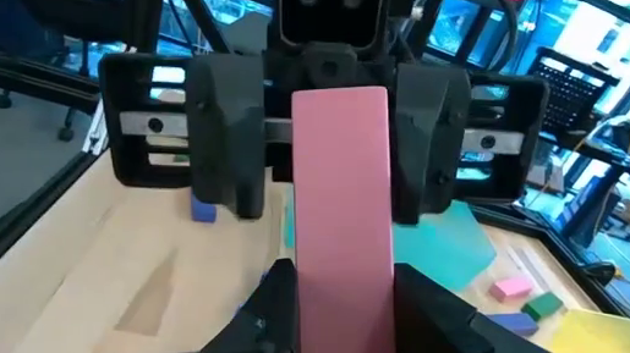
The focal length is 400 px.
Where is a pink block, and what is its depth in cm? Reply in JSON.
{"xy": [340, 115], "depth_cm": 10.2}
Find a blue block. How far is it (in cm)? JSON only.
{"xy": [526, 326], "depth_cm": 46.5}
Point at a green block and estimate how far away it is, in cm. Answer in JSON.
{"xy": [544, 304], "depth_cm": 52.2}
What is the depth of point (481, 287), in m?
0.528
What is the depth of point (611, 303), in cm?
59.4
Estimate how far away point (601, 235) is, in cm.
357.2
